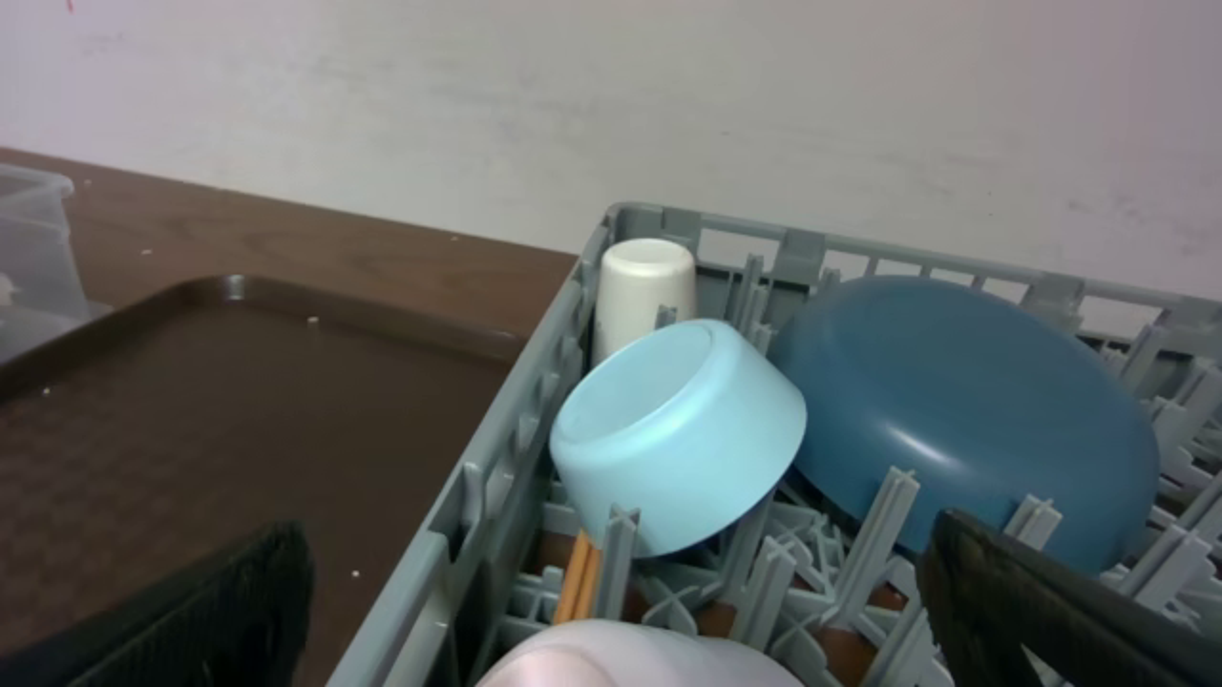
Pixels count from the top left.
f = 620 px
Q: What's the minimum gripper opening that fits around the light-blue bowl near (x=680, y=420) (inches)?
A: 4.0
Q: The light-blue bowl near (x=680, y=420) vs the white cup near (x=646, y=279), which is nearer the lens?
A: light-blue bowl
